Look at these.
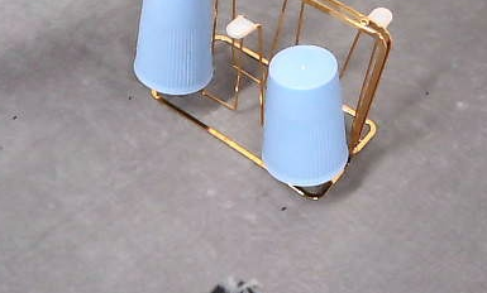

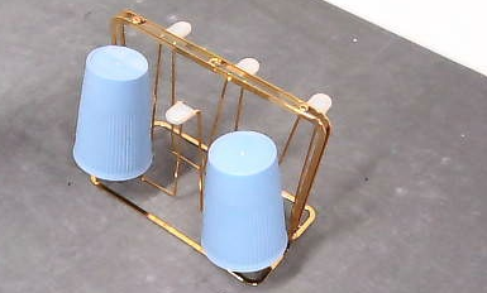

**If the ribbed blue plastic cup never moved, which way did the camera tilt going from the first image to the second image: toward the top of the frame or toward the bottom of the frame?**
toward the top of the frame

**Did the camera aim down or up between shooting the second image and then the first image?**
down

